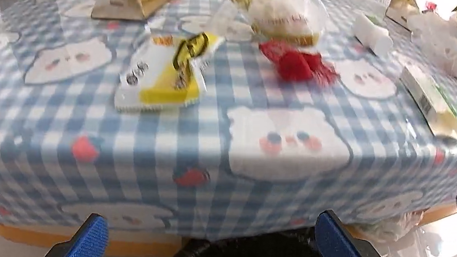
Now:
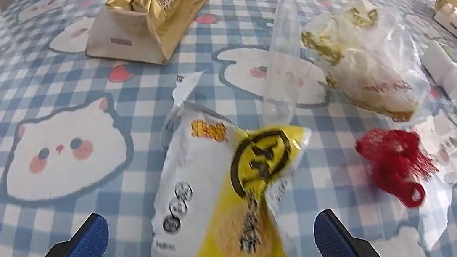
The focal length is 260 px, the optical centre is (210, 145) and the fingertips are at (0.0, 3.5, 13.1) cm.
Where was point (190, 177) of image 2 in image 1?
[147, 60]
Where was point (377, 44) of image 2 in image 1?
out of view
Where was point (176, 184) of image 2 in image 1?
[139, 62]
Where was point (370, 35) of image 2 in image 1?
out of view
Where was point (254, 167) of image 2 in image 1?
[186, 52]
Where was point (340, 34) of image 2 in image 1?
out of view
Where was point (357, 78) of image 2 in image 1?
[264, 15]
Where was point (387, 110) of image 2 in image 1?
[292, 37]
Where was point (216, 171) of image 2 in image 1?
[164, 58]
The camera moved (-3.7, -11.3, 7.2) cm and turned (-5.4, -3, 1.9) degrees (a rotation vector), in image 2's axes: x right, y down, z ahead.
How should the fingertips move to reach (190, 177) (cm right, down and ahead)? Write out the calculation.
Match in image 1: (147, 60)
Lens distortion: small
Without the rotation = (147, 60) rotated by (5.4, 3, -1.9) degrees = (156, 35)
Shift in y = 35 - 177 = -142 px
Pixels from centre = 35 - 145 = -110 px
Depth = (focal length × move down - pixels from centre × move ahead) / shift = (260 × (-11.3) - (-110) × 7.2) / (-142) = (-2938 - (-792)) / (-142) = -2146 / (-142) = 15.1 cm
Right of the camera = (x - centre x) × depth / focal length = (190 - 210) × 15.1 / 260 = -1.2 cm
Down from the camera = (y - centre y) × depth / focal length = (177 - 145) × 15.1 / 260 = 1.9 cm
From the fingertips = (right, down, depth) - fingertips = (-1.2, 1.9, 15.1) - (0.0, 3.5, 13.1) = (-1.2, -1.6, 2.0) cm
Between the fingers? no
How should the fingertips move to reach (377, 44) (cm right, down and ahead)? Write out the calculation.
Match in image 1: out of view, so can't triangulate
Estimated depth ≈ 14.7 cm
Right of the camera ≈ 11.9 cm
Down from the camera ≈ -7.2 cm
From the fingertips = (right, down, depth) - fingertips = (11.9, -7.2, 14.7) - (0.0, 3.5, 13.1) = (11.9, -10.7, 1.6) cm
Between the fingers? no
